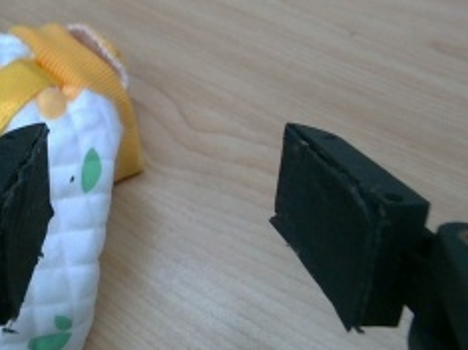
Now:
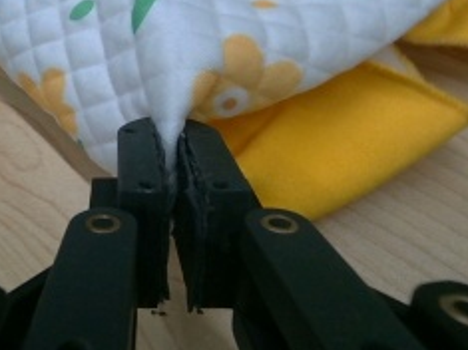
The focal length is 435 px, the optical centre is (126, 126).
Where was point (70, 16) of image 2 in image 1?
hidden
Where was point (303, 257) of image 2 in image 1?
on the gripper
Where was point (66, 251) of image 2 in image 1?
on the gripper
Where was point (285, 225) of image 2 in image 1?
on the gripper
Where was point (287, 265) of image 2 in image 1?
on the gripper
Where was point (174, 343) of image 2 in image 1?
out of view
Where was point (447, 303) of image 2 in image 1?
on the gripper
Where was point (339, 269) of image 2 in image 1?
on the gripper
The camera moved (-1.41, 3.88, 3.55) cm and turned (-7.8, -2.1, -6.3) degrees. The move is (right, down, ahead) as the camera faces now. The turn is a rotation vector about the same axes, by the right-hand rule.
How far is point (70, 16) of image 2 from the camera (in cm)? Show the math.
Same point in image 1: hidden, so can't triangulate
Depth by eye ≈ 11.6 cm
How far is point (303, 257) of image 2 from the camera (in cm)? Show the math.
Same point in image 1: it moves with the camera, so can't triangulate
Depth by eye ≈ 6.1 cm
